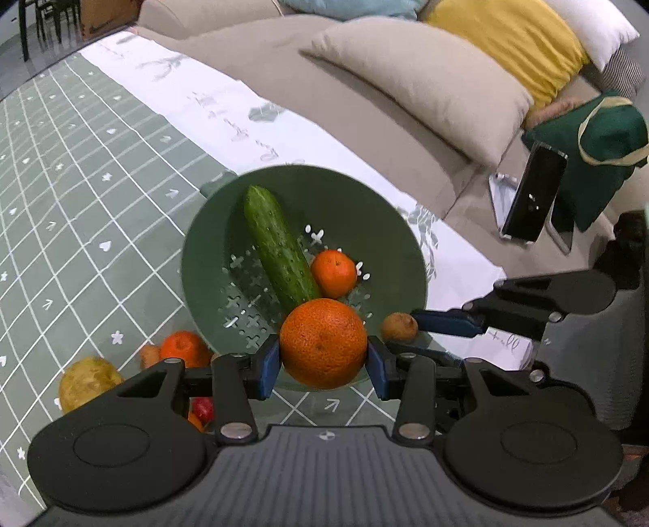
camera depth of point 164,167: 13 in.
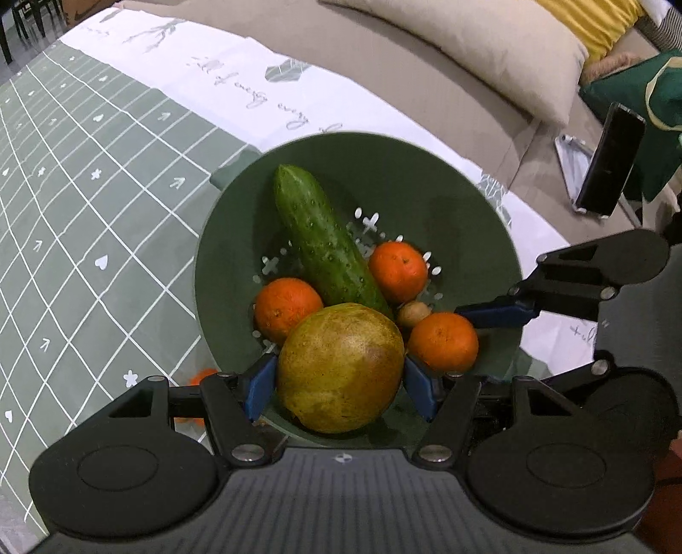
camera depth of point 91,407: 7 in.
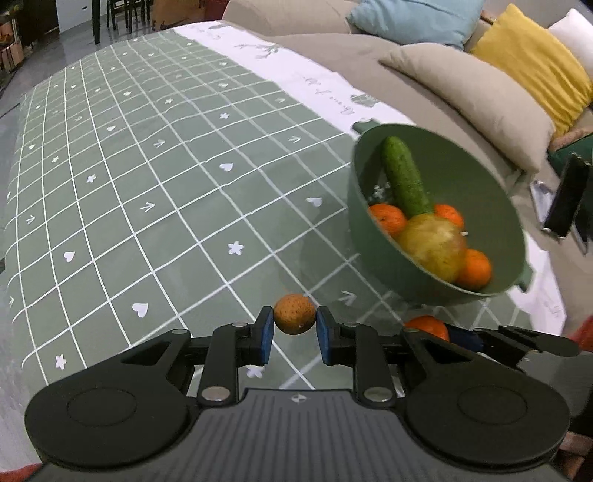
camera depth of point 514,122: 15 in.
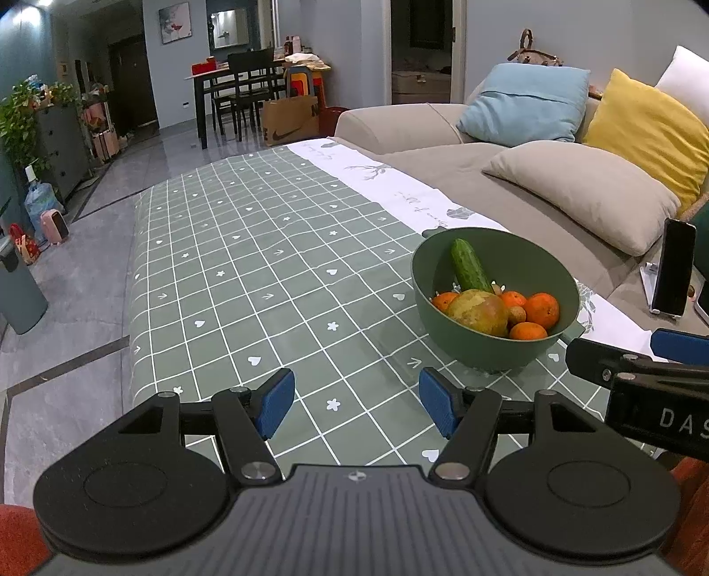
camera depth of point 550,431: 3 in.
